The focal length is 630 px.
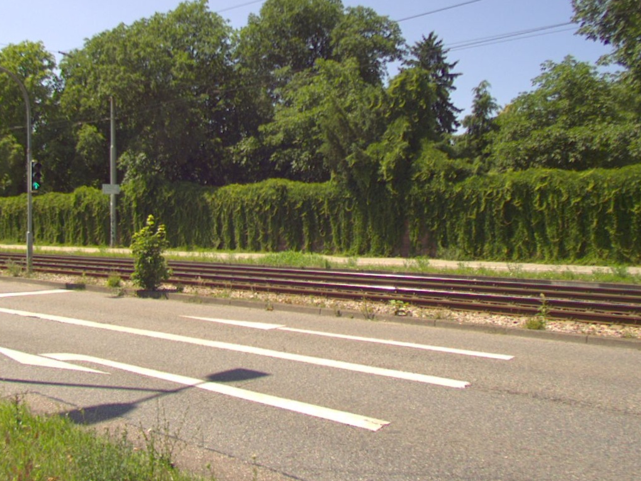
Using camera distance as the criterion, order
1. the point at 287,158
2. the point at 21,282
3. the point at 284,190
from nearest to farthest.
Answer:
the point at 21,282 → the point at 284,190 → the point at 287,158

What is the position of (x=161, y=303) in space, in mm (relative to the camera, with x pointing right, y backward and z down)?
(-3122, -12119, 1214)

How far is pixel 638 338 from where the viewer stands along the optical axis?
8.44 m

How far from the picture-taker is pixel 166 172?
31690 mm

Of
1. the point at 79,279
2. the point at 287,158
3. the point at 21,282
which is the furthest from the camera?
the point at 287,158

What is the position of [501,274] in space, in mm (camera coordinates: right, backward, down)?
(4469, -16843, 816)

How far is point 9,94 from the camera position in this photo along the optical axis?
42679 millimetres

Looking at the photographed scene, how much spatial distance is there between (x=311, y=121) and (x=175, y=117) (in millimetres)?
6677

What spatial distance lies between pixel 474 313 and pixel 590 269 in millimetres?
9360

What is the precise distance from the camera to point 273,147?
118ft

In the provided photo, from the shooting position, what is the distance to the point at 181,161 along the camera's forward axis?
31.4 m

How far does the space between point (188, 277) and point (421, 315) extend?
28.1 feet

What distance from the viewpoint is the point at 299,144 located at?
29.6 m

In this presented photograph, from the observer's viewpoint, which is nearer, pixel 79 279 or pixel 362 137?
pixel 79 279

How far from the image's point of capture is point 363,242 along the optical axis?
24.7 m

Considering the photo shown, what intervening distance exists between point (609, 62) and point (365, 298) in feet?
54.9

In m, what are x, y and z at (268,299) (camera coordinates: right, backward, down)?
(-1.05, -12.54, 1.15)

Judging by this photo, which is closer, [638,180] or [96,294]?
[96,294]

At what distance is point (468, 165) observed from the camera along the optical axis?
75.3 ft

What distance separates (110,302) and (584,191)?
15.0 meters

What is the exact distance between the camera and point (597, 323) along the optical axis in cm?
1050

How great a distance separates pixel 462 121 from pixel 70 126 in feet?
92.4

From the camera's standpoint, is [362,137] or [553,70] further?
[553,70]
